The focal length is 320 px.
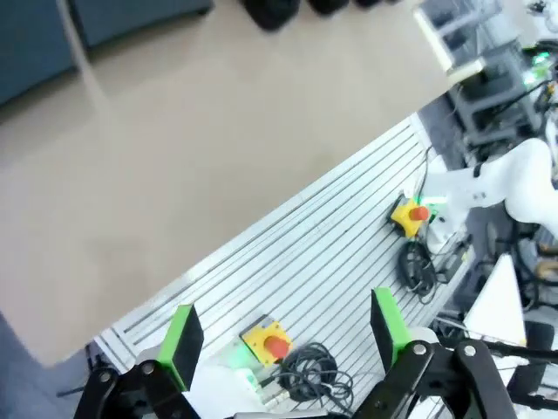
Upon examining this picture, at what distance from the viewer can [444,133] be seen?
2200 mm

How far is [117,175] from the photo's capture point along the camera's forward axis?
414 mm

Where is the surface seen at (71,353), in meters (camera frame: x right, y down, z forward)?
(-0.310, 0.202, 0.358)

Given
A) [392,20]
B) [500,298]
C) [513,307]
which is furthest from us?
[513,307]

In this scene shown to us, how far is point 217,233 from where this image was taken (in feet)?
1.576

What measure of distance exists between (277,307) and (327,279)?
142mm

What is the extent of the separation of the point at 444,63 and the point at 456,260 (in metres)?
0.893

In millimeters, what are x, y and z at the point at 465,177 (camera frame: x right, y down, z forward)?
(496, -100, 756)

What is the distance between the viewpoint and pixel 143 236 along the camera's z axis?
42.8cm

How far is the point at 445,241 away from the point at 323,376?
1.830 ft

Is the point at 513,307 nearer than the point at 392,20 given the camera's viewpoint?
No

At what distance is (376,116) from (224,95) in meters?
0.342

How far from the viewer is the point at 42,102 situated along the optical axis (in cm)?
35.7

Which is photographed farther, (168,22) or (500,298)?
(500,298)

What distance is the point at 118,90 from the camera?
0.416 m

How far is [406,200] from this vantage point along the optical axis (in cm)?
81.4

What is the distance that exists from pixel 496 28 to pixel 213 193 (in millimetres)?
3438

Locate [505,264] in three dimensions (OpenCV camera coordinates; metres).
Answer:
(0.847, 0.191, 0.983)

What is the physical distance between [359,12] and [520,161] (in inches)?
21.14

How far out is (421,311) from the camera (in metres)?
0.885

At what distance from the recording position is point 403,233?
0.857 metres

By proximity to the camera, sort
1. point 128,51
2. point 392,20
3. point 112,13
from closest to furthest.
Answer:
point 112,13
point 128,51
point 392,20

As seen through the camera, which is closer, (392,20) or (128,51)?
(128,51)
